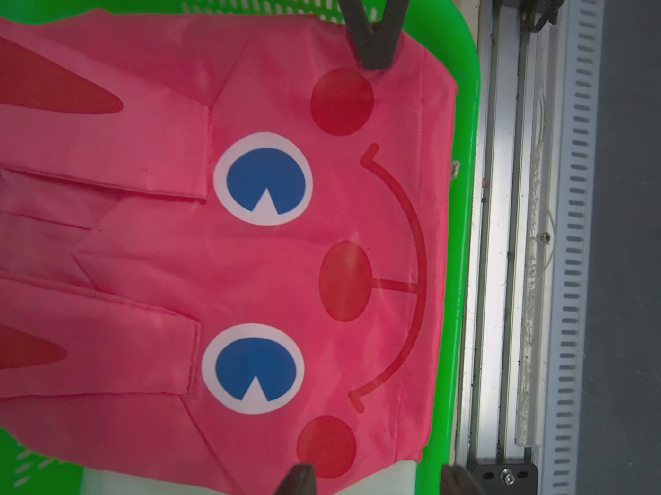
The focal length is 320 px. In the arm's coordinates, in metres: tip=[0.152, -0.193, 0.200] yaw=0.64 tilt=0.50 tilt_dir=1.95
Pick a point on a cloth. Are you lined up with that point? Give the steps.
Cloth: pixel (192, 309)
Spot straight below the gripper: (345, 384)
Gap right in the picture: about -0.084 m
Gap up in the picture: about 0.041 m
Picture right, in the arm's axes = (cos(yaw), sin(yaw)) = (cos(0.64), sin(0.64)) = (0.802, 0.597)
Picture up, in the arm's axes = (-sin(yaw), cos(yaw)) = (-0.597, 0.802)
Move = gap right * picture right + gap up * picture up = -0.084 * (0.802, 0.597) + 0.041 * (-0.597, 0.802) = (-0.092, -0.017) m
New position = tip + move = (0.152, -0.193) + (-0.092, -0.017) = (0.060, -0.210) m
Length of the move = sqrt((-0.092)^2 + (-0.017)^2) = 0.094 m
Lined up (within 0.02 m)? 0.094 >= 0.02, so no
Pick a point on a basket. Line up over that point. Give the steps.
Basket: pixel (15, 488)
Spot straight below the gripper: (345, 384)
Gap right in the picture: about -0.183 m
Gap up in the picture: about -0.051 m
Picture right, in the arm's axes = (cos(yaw), sin(yaw)) = (cos(0.64), sin(0.64)) = (0.802, 0.597)
Picture up, in the arm's axes = (-sin(yaw), cos(yaw)) = (-0.597, 0.802)
Move = gap right * picture right + gap up * picture up = -0.183 * (0.802, 0.597) + (-0.051) * (-0.597, 0.802) = (-0.116, -0.150) m
New position = tip + move = (0.152, -0.193) + (-0.116, -0.150) = (0.036, -0.343) m
Length of the move = sqrt((-0.116)^2 + (-0.150)^2) = 0.190 m
Lined up to begin with (within 0.02 m)? 0.190 >= 0.02, so no
